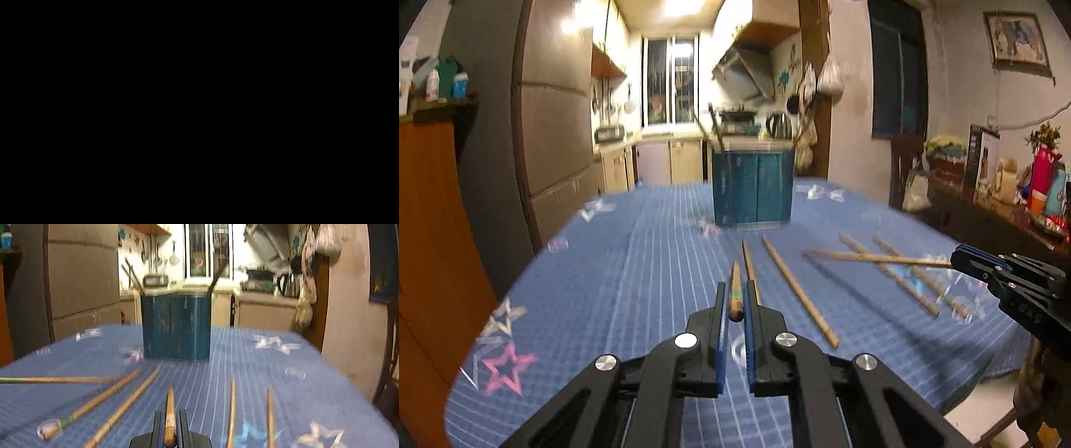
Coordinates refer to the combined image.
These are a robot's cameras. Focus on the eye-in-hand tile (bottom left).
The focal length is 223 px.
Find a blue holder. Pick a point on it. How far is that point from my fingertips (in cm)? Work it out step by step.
Where the fingertips would meet: at (170, 419), depth ≈ 12.9 cm
Blue holder: at (177, 327), depth ≈ 43.6 cm
Ahead = object depth − fingertip depth = 43.6 − 12.9 = 30.7 cm
Right of the fingertips ≈ 1.6 cm
Down from the fingertips ≈ -9.7 cm
Straight-line distance = √(ahead² + right² + down²) = √(30.7² + 1.6² + (-9.7)²) = 32.2 cm
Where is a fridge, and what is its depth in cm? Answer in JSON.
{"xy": [75, 232], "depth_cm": 86.9}
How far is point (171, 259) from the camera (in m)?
3.330
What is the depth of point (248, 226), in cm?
225.1
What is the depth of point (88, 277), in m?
1.026
